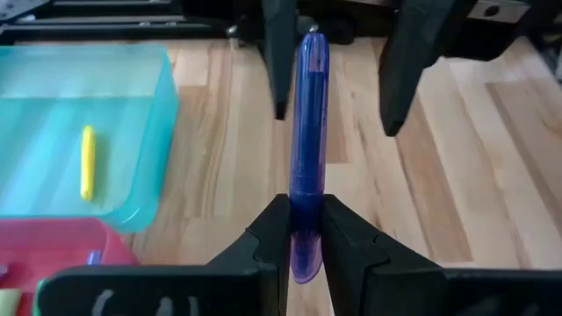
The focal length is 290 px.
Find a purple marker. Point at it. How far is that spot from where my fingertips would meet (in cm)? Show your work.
Where the fingertips would meet: pixel (309, 210), depth: about 11.0 cm
Purple marker: pixel (313, 64), depth: about 8.6 cm
Forward = object depth - fingertip depth = 8.6 - 11.0 = -2.4 cm
Right of the fingertips: about -0.1 cm
Down from the fingertips: about -4.8 cm
Total distance = sqrt(forward^2 + right^2 + down^2) = sqrt((-2.4)^2 + (-0.1)^2 + (-4.8)^2) = 5.4 cm
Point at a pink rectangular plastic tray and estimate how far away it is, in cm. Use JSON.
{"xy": [47, 246], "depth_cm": 24.2}
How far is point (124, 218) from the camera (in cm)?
21.8
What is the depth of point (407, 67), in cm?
10.5
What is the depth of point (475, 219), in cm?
27.1
